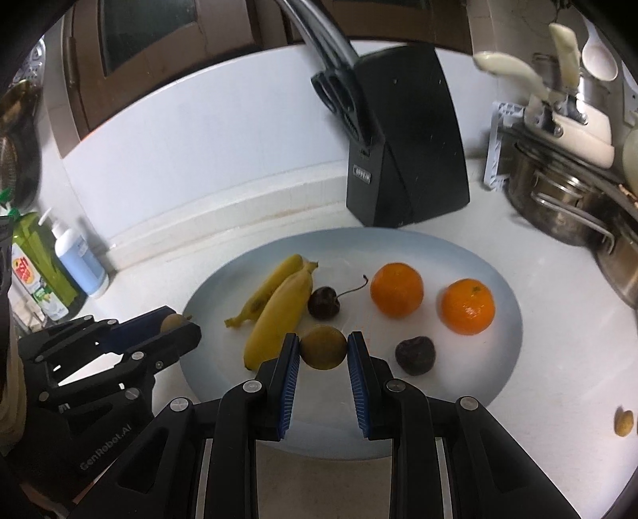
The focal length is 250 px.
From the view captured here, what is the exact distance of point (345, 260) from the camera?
0.263 m

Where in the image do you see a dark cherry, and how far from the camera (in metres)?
(323, 302), 0.203 metres

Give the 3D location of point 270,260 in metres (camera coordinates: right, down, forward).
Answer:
(-0.058, -0.015, 0.269)

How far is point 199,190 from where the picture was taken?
12.68 inches

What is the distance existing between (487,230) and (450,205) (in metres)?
0.064

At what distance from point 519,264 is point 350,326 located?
8.76 inches

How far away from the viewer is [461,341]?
6.87 inches

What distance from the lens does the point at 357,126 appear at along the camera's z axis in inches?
8.77

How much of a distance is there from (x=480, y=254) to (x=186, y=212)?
1.364 feet

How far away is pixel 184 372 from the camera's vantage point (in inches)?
6.62

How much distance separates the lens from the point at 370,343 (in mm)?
191

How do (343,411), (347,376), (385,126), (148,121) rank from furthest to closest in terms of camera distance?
1. (148,121)
2. (385,126)
3. (347,376)
4. (343,411)

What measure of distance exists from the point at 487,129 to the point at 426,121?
0.255 m

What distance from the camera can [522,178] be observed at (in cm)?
26.3

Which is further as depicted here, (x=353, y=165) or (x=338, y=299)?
(x=353, y=165)

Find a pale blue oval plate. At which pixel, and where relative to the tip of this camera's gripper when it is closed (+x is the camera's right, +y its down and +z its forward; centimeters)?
[507,359], offset (13.9, 2.8, 1.0)

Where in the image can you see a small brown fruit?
(622, 422)

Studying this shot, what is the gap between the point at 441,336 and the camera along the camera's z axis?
183 mm

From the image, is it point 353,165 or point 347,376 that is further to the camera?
point 353,165

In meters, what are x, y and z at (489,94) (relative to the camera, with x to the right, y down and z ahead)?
(0.302, -0.325, 0.276)

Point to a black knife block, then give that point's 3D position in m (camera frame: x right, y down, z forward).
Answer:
(402,148), at (0.085, -0.133, 0.226)
